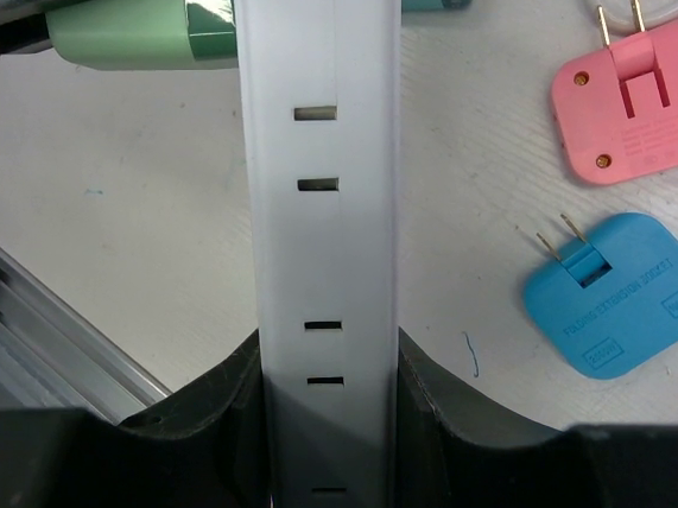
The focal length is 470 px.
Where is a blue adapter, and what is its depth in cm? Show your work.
Pixel: (620, 296)
Opposite edges: (549, 340), (672, 235)
Size in the image = √((672 - 549)² + (340 - 235)²) = 162 px
Physical size ≈ 6.4 cm
Depth = focal length × physical size / size in the image = 470 × 6.4 / 162 = 18.6 cm
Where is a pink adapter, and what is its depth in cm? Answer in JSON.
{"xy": [628, 100], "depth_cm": 18.7}
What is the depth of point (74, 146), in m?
0.308
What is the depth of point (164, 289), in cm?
29.6
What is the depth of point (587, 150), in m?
0.194
